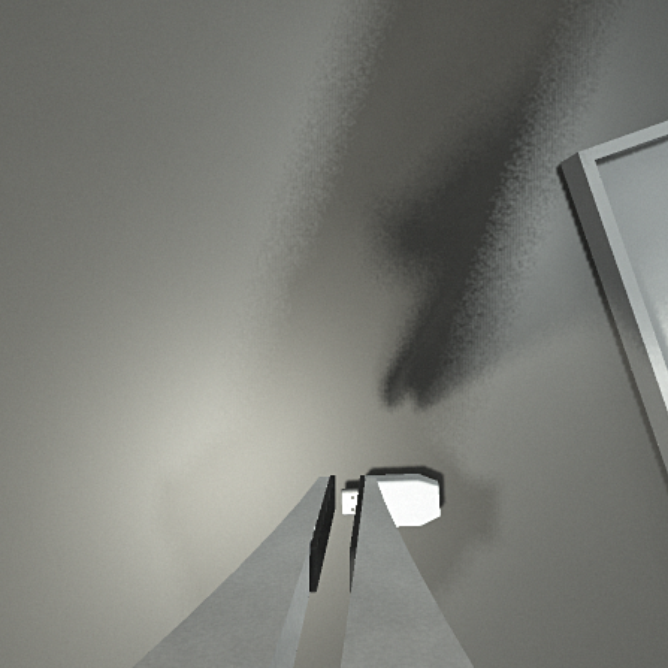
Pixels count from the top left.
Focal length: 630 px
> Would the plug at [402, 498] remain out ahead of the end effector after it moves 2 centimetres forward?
Yes.
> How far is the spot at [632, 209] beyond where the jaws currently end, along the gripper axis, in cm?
3.4 centimetres.
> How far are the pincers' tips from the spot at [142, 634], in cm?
10.2 centimetres.
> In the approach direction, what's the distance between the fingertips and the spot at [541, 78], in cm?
3.7 centimetres.
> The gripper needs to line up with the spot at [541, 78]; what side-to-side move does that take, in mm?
Right 56 millimetres.
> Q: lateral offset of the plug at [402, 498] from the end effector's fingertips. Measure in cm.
Right 1.4 centimetres.
